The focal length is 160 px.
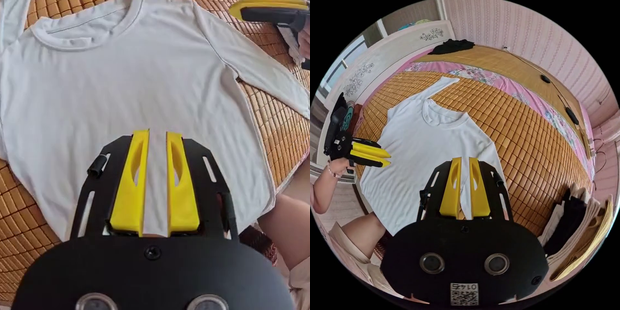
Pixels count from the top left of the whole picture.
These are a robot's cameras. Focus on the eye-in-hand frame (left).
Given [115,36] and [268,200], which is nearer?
[115,36]

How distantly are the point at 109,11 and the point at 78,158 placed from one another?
29.2 centimetres

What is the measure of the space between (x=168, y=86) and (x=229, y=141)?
0.180m

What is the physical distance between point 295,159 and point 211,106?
419 millimetres

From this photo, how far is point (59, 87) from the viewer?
8.50 inches

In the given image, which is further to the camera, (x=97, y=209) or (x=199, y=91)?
(x=199, y=91)

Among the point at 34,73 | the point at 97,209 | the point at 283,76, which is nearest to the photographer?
the point at 97,209

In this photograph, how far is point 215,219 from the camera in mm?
66

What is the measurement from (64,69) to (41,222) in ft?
0.924

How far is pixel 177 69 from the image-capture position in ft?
0.884

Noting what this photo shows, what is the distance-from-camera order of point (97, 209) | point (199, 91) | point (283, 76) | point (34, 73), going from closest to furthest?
point (97, 209) < point (34, 73) < point (199, 91) < point (283, 76)

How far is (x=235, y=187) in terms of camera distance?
33.6cm

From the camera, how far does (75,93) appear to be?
0.741 feet

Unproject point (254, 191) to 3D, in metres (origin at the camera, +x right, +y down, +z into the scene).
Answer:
(0.255, 0.103, 0.355)

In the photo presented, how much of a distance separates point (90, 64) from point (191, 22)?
0.804ft

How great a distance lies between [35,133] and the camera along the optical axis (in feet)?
0.703

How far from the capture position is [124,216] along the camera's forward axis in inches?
2.71

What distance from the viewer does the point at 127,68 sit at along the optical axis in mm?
245

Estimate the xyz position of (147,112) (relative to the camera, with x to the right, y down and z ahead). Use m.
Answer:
(-0.013, -0.074, 0.265)

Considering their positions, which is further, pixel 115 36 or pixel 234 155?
pixel 234 155

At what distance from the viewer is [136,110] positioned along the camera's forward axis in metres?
0.259

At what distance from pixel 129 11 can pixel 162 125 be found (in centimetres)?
24.4

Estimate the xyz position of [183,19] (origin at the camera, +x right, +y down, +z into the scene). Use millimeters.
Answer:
(63, -296, 253)
